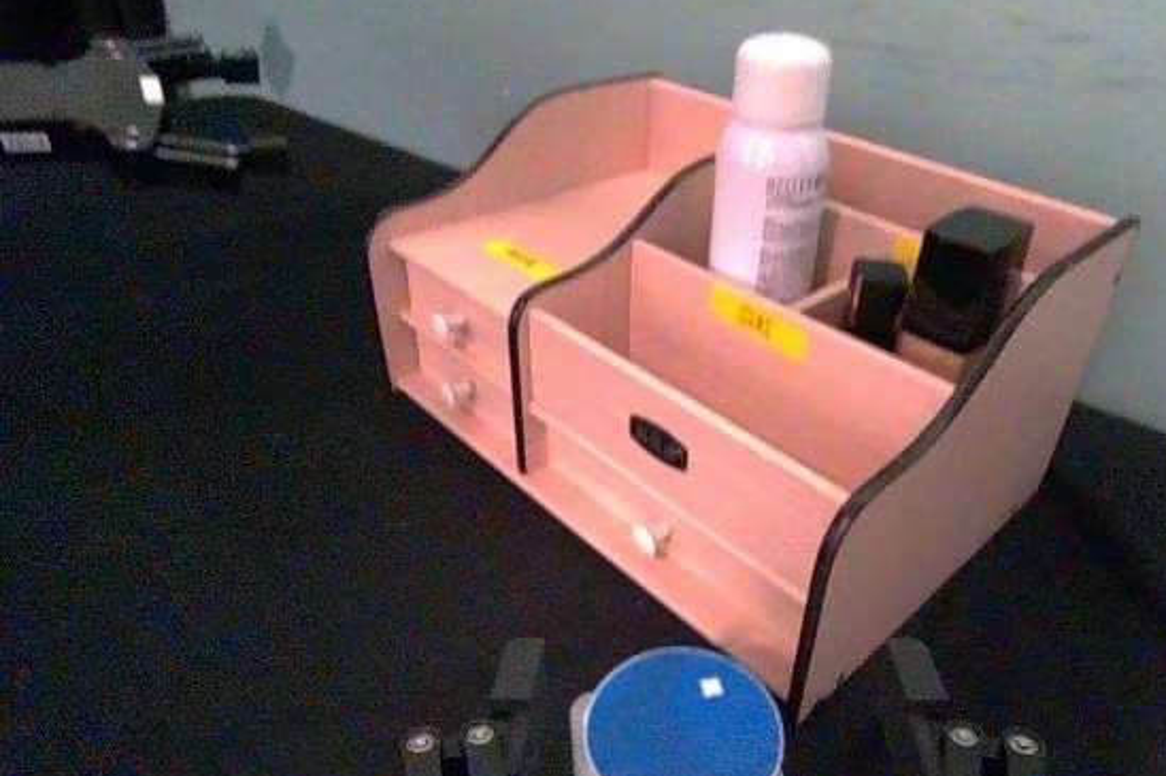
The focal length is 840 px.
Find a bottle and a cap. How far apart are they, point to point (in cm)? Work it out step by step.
Bottle: pixel (773, 149), depth ≈ 31.0 cm
Cap: pixel (781, 79), depth ≈ 29.8 cm
Gap across the image ≈ 2.2 cm
Depth gap = 31.0 - 29.8 = 1.2 cm
Total distance = sqrt(gap across the image^2 + depth gap^2) = sqrt(2.2^2 + 1.2^2) = 2.5 cm
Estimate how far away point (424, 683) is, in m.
0.30
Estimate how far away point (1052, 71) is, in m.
0.41
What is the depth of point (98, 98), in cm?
40.0
